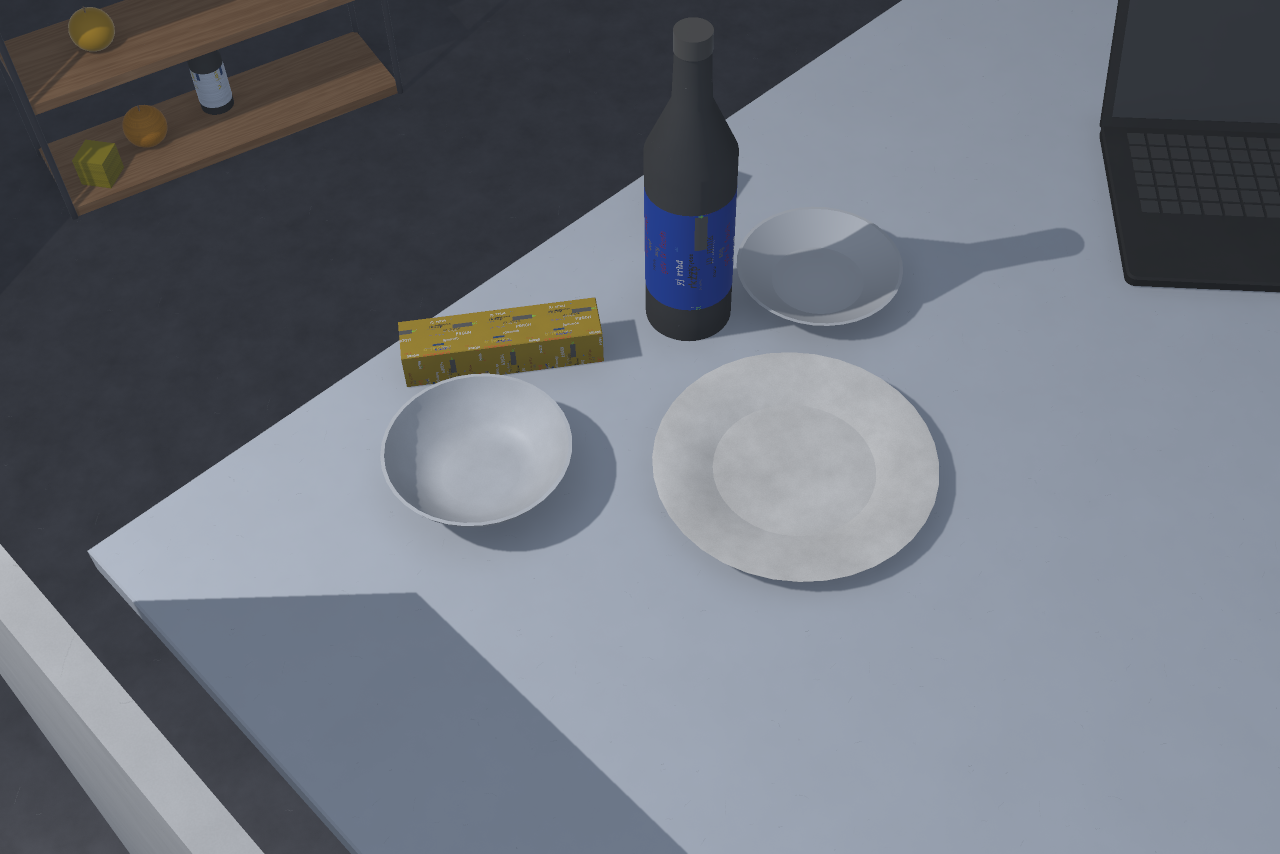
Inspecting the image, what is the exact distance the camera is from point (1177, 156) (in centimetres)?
142.0

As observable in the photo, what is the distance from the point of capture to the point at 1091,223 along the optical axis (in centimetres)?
138.4

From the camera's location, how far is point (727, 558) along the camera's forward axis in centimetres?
114.2

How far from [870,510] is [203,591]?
20.68 inches

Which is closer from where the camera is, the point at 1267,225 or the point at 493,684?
the point at 493,684

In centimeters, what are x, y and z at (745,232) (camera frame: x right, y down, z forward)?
(9.8, -18.1, 138.3)

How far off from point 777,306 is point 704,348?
76 mm

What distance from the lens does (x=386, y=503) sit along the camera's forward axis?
1.196 m

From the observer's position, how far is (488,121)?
8.203 feet

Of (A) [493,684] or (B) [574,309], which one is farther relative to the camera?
(B) [574,309]

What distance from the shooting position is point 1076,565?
1151mm

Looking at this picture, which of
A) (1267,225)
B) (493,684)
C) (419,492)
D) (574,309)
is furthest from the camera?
(1267,225)

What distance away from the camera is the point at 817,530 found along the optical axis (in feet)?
3.838

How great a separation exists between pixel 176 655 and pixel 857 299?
2.125 ft

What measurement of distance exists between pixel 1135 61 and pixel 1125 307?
0.885 feet

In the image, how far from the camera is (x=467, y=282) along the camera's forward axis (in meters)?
2.269

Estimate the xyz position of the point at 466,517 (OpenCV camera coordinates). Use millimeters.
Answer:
(-138, 72, 1176)
